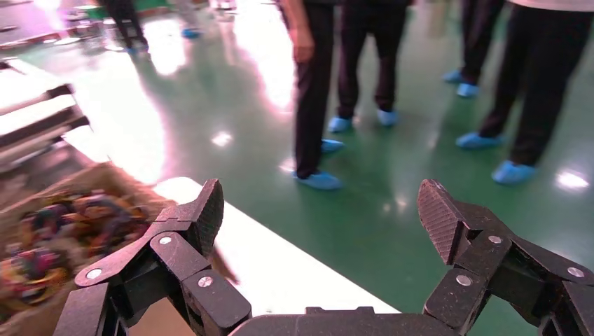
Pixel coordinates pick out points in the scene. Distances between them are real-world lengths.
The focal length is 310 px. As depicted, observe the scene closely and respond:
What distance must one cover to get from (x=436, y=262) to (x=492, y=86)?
2.01 metres

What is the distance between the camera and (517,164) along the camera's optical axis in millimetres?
1699

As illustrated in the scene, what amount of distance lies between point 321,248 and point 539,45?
1.35m

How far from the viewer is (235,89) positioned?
117.54 inches

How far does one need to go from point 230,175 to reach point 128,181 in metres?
1.55

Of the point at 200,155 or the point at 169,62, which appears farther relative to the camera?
the point at 169,62

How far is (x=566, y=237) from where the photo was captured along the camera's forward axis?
1398mm

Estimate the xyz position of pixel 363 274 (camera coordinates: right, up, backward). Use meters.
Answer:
(0.283, -0.458, -1.352)

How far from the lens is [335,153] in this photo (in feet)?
6.82

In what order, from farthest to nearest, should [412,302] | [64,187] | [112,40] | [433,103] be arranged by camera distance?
[112,40] → [433,103] → [412,302] → [64,187]

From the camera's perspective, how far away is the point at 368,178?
1.85 meters

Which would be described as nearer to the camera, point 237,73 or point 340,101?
point 340,101

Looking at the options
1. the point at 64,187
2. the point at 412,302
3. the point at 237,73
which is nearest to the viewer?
the point at 64,187

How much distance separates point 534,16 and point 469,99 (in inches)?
49.22

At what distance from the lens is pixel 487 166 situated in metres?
1.84

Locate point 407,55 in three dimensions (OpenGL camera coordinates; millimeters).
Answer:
(1204, 1292, -3391)

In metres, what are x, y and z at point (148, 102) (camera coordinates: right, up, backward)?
(-1.419, 0.651, -2.868)

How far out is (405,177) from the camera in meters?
1.83

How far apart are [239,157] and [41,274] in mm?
1784

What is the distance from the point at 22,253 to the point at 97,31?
5.28 meters

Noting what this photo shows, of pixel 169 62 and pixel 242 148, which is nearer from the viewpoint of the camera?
pixel 242 148

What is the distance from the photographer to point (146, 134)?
7.912ft

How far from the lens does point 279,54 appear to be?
145.18 inches
